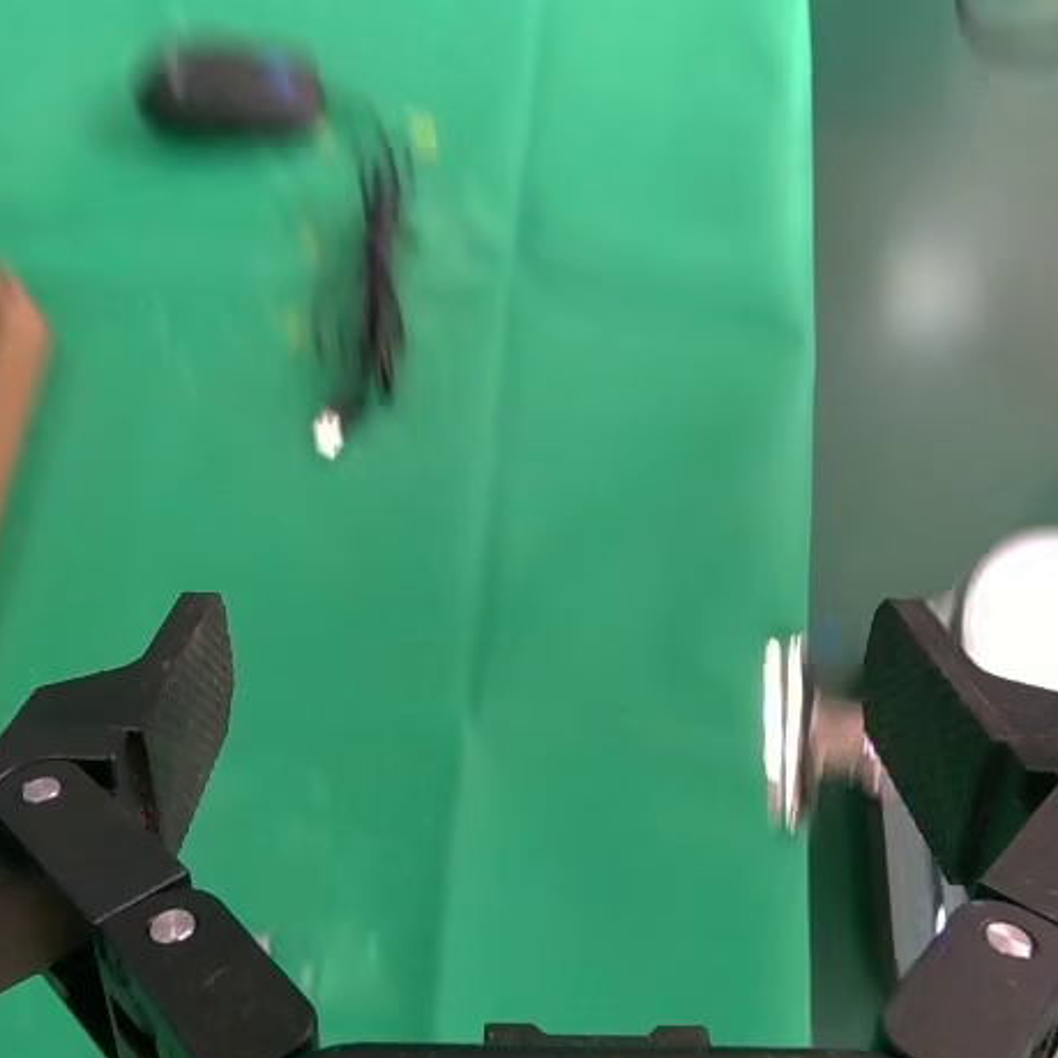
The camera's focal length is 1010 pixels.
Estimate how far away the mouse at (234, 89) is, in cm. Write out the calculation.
Real size ≈ 9.9 cm
Opposite edges: (139, 89), (321, 89)
Size in pixels = 321 − 139 = 182 px
Distance from the camera = focal length × real size / size in pixels = 1010 × 9.9 / 182 = 54.9 cm
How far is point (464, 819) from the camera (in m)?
0.42
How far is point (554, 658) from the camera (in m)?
0.44
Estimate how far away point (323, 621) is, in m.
0.45
